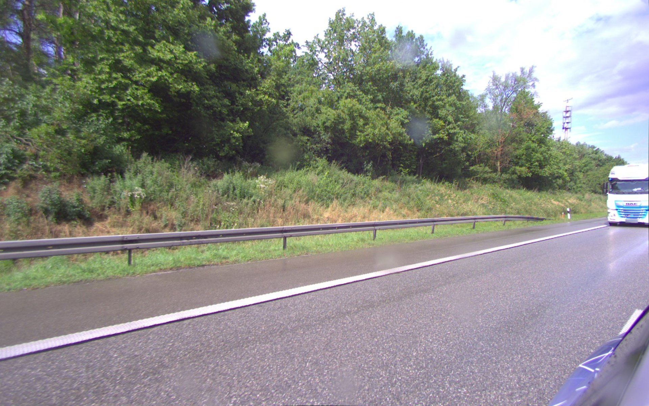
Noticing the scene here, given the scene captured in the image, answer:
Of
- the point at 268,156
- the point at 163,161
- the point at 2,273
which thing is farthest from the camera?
the point at 268,156

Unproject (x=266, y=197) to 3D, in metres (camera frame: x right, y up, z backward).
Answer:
(-2.32, 0.05, -14.35)

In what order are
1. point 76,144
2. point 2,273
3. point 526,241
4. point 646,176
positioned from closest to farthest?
point 2,273, point 76,144, point 526,241, point 646,176

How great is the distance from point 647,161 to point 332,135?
65.6ft

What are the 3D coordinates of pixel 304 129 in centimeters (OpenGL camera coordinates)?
(-98, 412, -2070)

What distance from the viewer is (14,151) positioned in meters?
10.0

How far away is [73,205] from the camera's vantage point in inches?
369

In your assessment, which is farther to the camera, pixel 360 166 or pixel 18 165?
pixel 360 166

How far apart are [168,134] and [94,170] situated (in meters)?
4.42

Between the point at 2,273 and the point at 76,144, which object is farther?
the point at 76,144

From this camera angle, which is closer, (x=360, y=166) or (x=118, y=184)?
(x=118, y=184)

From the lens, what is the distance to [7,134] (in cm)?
1030

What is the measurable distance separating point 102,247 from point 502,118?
1956 inches

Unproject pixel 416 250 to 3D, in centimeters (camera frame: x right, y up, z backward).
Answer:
(287, -147, -998)

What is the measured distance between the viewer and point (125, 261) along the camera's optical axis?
28.3ft

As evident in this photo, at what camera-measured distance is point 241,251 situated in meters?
9.08

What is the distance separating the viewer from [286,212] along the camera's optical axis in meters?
14.3

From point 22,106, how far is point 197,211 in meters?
6.51

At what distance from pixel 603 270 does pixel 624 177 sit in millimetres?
19694

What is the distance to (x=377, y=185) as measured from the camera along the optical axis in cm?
2051

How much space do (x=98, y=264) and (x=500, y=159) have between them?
39878 millimetres

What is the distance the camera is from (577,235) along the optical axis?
1458 centimetres

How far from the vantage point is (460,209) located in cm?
2211
